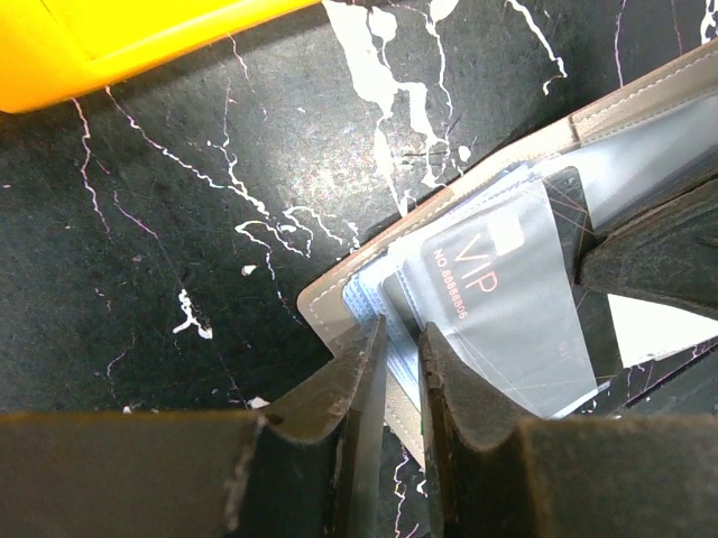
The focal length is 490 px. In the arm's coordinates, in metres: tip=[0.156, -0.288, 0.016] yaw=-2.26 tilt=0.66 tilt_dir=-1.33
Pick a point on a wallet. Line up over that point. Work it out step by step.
Wallet: pixel (644, 123)
Spot straight below the gripper: (395, 328)
Offset right in the picture ≈ 0.078 m
Offset up in the picture ≈ 0.061 m
Picture right, in the arm's axes = (cos(yaw), sin(yaw)) = (cos(-2.26), sin(-2.26)) = (-0.636, -0.772)
Picture up, in the arm's axes = (-sin(yaw), cos(yaw)) = (0.772, -0.636)
Move = offset right · picture right + offset up · picture up = 0.078 · (-0.636, -0.772) + 0.061 · (0.772, -0.636) = (-0.003, -0.099) m
Target = tip + move = (0.156, -0.288) + (-0.003, -0.099) = (0.153, -0.387) m
Length of the move = √((-0.003)² + (-0.099)²) = 0.099 m
Lined up to begin with (within 0.02 m)? 0.099 ≥ 0.02, so no
